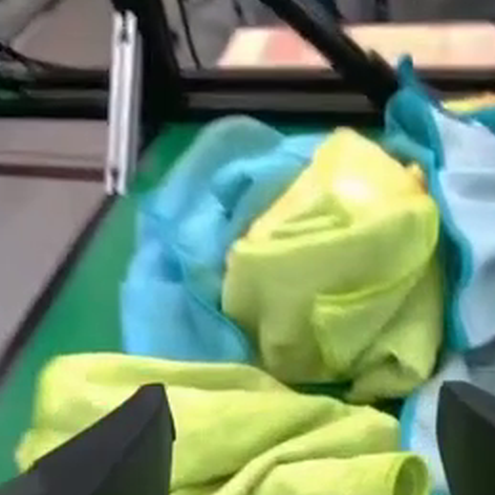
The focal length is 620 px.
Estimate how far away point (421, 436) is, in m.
0.32
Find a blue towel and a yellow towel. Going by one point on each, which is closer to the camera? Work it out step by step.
Blue towel: at (237, 167), depth ≈ 39.4 cm
Yellow towel: at (331, 279), depth ≈ 31.8 cm
Compare the depths: 31.8 < 39.4
Closer: yellow towel
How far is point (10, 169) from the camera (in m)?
0.63
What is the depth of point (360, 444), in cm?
28.5
